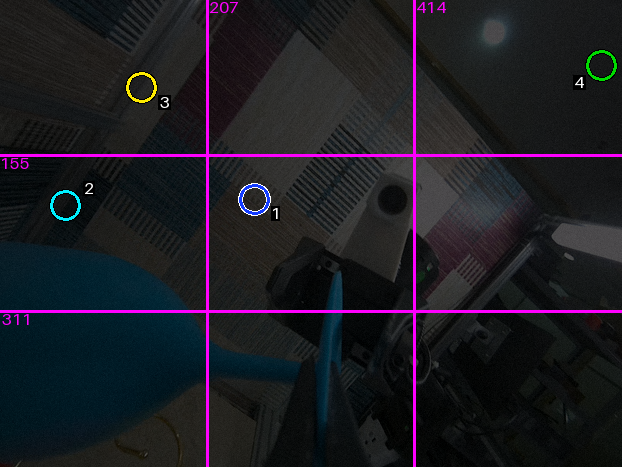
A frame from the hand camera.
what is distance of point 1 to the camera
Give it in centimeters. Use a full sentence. From the look of it, point 1 is 67.3 cm from the camera.
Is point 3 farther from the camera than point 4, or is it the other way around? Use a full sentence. Comparing how far point 3 and point 4 are from the camera, the farther is point 4.
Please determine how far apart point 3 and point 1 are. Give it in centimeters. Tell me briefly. The straight-line distance between point 3 and point 1 is 34.8 cm.
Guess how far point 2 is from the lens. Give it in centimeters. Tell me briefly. Measured from the camera, point 2 is 67.0 cm away.
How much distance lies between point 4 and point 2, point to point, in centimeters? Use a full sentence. The direct distance between point 4 and point 2 works out to 232.5 cm.
